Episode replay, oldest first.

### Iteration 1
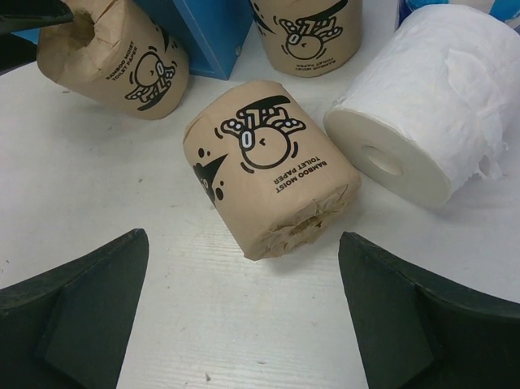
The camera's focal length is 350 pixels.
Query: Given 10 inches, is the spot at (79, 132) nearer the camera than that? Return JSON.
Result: {"result": false}
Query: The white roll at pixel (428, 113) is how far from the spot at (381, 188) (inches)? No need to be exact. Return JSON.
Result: {"result_in": 4}
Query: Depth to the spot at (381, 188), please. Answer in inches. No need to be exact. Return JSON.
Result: {"result_in": 13}

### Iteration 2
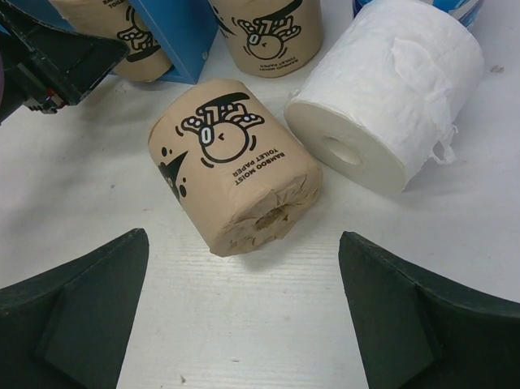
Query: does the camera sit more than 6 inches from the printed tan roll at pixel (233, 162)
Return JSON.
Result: {"result": true}
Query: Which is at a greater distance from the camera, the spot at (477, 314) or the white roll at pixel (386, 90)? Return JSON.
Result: {"result": "white roll at pixel (386, 90)"}
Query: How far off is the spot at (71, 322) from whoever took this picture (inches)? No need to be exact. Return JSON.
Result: {"result_in": 3}
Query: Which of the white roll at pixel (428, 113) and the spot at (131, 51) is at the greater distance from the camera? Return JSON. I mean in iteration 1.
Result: {"result": "spot at (131, 51)"}
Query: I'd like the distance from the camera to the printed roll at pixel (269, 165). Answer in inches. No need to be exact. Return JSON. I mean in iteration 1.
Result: {"result_in": 10}
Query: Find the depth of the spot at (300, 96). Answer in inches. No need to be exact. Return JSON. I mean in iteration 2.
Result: {"result_in": 10}
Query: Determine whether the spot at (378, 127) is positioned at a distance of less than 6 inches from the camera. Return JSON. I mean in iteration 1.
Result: {"result": false}
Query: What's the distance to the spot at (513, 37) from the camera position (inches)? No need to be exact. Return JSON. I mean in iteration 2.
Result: {"result_in": 13}
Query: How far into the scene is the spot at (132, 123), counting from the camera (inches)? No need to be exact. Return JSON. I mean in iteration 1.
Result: {"result_in": 16}
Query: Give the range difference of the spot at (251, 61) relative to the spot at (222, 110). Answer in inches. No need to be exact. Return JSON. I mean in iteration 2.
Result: {"result_in": 4}
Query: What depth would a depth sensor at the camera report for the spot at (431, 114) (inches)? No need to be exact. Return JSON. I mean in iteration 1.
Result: {"result_in": 9}
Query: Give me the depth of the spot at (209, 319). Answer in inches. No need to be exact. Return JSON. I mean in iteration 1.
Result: {"result_in": 13}
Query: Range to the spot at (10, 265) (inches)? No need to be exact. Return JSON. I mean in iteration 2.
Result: {"result_in": 15}
